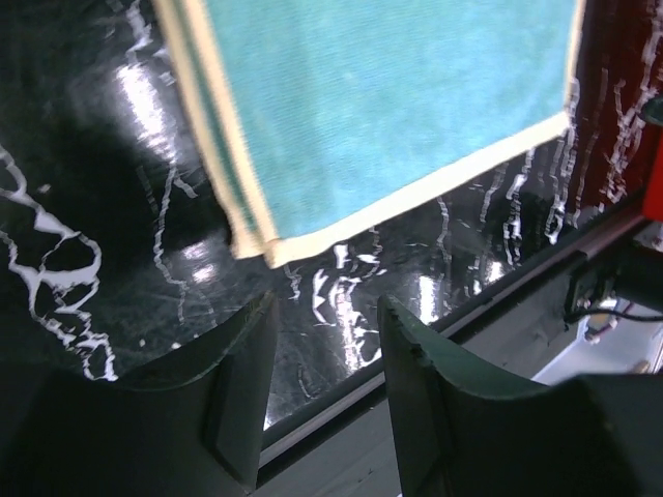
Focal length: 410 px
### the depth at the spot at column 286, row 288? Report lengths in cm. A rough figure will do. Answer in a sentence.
The depth at the spot at column 286, row 288 is 21 centimetres.

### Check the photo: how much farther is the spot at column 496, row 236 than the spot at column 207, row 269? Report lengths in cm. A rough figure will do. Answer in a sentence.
The extra depth of the spot at column 496, row 236 over the spot at column 207, row 269 is 13 centimetres.

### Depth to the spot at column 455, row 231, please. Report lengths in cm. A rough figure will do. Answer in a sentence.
The image puts the spot at column 455, row 231 at a depth of 27 centimetres.

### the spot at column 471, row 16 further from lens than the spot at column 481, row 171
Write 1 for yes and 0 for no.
0

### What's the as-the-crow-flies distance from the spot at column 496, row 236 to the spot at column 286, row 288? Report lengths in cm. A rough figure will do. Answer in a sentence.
The straight-line distance between the spot at column 496, row 236 and the spot at column 286, row 288 is 18 centimetres.

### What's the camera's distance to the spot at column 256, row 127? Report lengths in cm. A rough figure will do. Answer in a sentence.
The range from the camera to the spot at column 256, row 127 is 15 centimetres.

